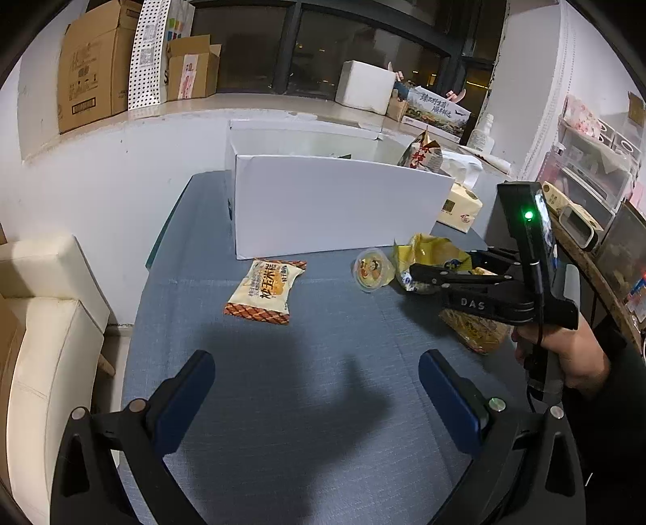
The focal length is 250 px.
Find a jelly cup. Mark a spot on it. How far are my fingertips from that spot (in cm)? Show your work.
Where the fingertips would meet: at (317, 344), depth ≈ 13.1 cm
Jelly cup: at (374, 271), depth ≈ 25.9 cm
Ahead = object depth - fingertip depth = 25.9 - 13.1 = 12.8 cm
Right of the fingertips ≈ 5.9 cm
Down from the fingertips ≈ -4.4 cm
Total distance = √(ahead² + right² + down²) = √(12.8² + 5.9² + (-4.4)²) = 14.8 cm
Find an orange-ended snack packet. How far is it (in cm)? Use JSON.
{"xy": [265, 291], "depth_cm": 21.8}
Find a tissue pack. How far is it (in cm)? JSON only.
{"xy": [460, 208], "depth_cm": 40.3}
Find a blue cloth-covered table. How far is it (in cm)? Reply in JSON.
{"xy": [283, 384], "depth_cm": 18.0}
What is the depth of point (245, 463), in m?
0.130
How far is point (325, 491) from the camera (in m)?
0.124
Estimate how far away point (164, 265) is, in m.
0.239
